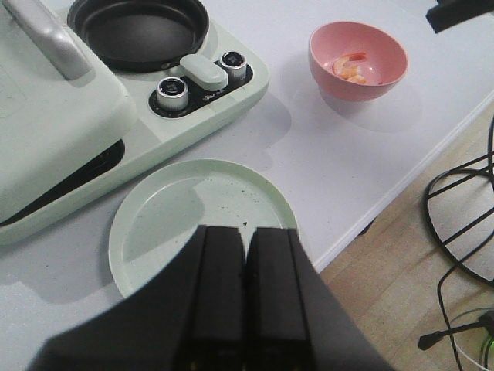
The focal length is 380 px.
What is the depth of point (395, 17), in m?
0.68
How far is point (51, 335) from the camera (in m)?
0.33
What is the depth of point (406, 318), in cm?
117.1
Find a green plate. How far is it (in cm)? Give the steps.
Location: (187, 195)
Edges: (109, 245), (270, 182)
Size in the image = √((270 − 109)² + (245 − 182)²) = 173 px
True size ≈ 17.6 cm
Distance = focal length × true size ÷ size in the image = 380 × 17.6 ÷ 173 = 38.7 cm
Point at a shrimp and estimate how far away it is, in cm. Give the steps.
Location: (347, 69)
Edges: (332, 68), (360, 68)
Size in the image = 360 − 332 = 28 px
True size ≈ 4.1 cm
Distance = focal length × true size ÷ size in the image = 380 × 4.1 ÷ 28 = 55.6 cm
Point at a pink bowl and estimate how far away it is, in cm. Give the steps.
Location: (335, 40)
Edges: (309, 61), (407, 61)
Size in the image = 407 − 309 = 98 px
True size ≈ 13.6 cm
Distance = focal length × true size ÷ size in the image = 380 × 13.6 ÷ 98 = 52.7 cm
